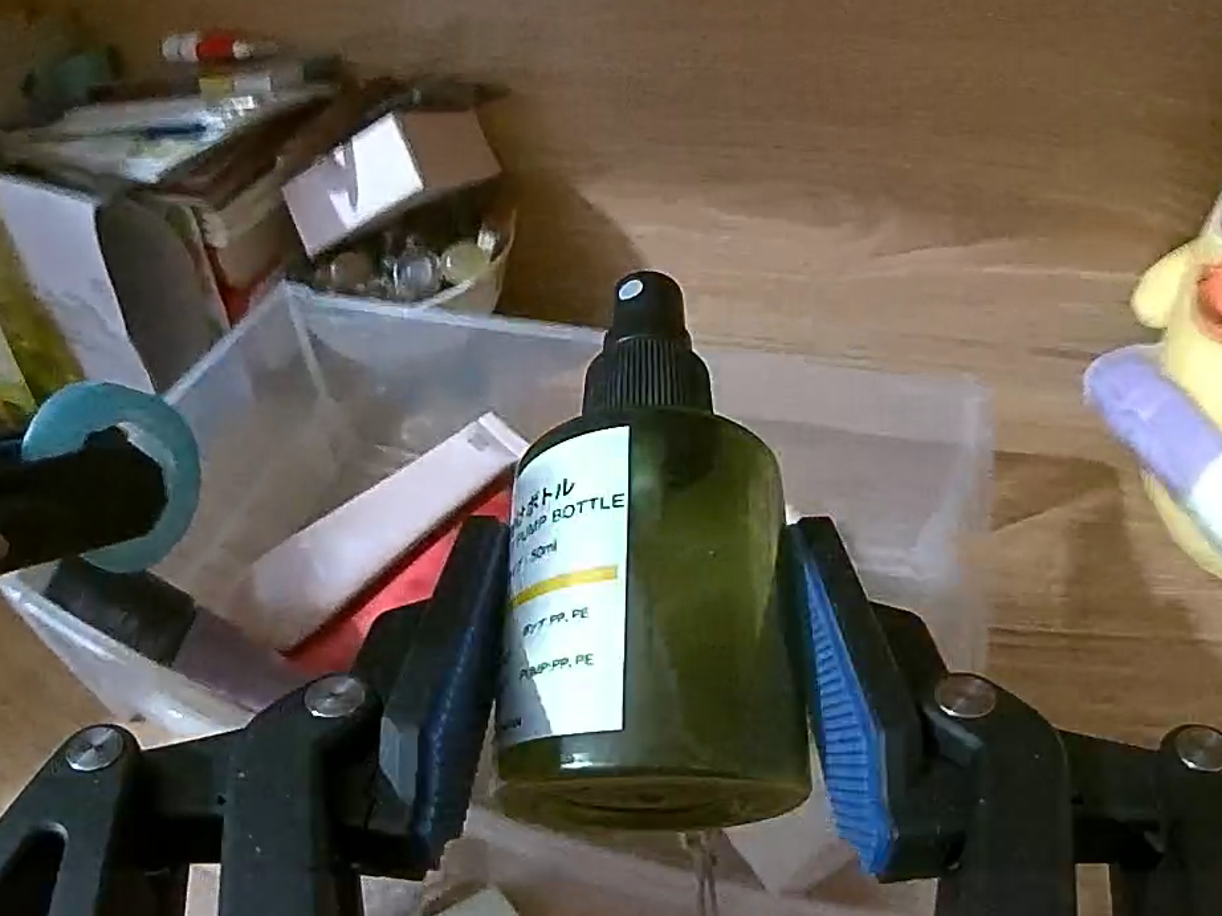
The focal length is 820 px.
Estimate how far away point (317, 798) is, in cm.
6.2
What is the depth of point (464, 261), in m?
0.342
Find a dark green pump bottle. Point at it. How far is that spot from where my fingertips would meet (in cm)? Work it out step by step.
Where the fingertips would meet: at (647, 569), depth ≈ 12.9 cm
Dark green pump bottle: at (644, 708), depth ≈ 8.2 cm
Ahead = object depth - fingertip depth = 8.2 - 12.9 = -4.7 cm
Right of the fingertips ≈ -0.1 cm
Down from the fingertips ≈ 0.3 cm
Distance = √(ahead² + right² + down²) = √((-4.7)² + (-0.1)² + 0.3²) = 4.7 cm
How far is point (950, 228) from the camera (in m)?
0.336
